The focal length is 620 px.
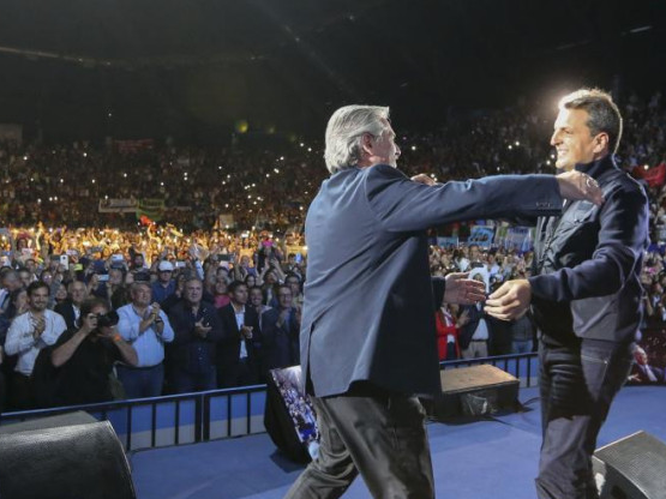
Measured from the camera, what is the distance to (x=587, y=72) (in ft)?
80.7

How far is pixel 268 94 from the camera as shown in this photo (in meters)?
33.0

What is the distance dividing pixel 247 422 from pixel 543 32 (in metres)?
23.3

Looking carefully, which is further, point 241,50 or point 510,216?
point 241,50

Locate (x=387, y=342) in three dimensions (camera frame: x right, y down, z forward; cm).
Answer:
(15, 26, 175)

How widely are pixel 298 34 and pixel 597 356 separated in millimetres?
28593

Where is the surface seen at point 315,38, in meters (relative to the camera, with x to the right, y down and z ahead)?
(-0.85, -9.75, 28.79)

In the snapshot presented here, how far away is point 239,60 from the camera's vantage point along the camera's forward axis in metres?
32.3

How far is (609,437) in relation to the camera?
5.13 metres

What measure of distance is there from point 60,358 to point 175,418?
1012 mm

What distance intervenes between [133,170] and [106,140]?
11.8 ft

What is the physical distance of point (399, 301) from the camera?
1.77 meters

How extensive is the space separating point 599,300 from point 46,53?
32.5 m

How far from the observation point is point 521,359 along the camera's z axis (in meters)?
7.23

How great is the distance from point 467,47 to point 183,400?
78.7 feet

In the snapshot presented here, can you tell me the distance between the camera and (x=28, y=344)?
492 centimetres

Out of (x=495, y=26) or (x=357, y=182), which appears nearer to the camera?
(x=357, y=182)

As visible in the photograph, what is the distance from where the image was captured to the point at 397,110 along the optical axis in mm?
30723

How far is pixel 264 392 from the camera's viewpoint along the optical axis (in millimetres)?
5508

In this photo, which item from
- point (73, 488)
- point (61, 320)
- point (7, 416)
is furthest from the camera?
point (61, 320)

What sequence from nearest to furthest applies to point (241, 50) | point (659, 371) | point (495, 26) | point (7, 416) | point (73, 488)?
point (73, 488) → point (7, 416) → point (659, 371) → point (495, 26) → point (241, 50)

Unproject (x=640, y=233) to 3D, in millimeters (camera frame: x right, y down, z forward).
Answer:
(1037, -55, 2192)

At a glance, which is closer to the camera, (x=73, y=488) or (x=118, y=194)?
(x=73, y=488)
